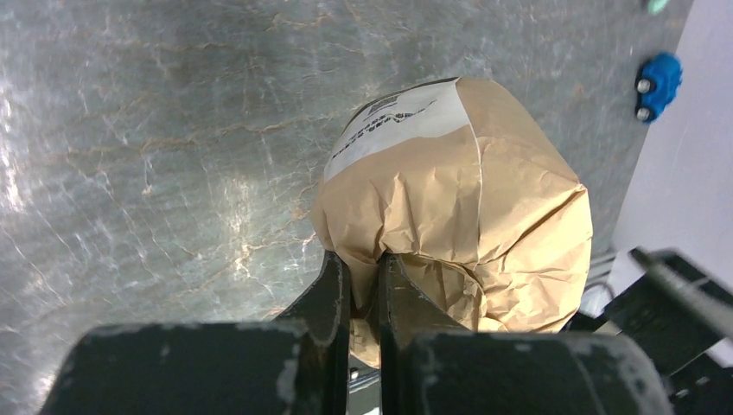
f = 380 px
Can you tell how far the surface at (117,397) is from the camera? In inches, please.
The surface at (117,397) sits about 1.2 in away.

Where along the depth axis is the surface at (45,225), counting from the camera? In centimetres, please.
Its depth is about 21.0 cm.

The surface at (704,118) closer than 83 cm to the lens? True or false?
true

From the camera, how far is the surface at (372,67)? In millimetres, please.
Around 293 mm.

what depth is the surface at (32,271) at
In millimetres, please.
I'd estimate 213 mm.

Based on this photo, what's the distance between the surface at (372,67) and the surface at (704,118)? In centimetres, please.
They're about 60.2 cm apart.

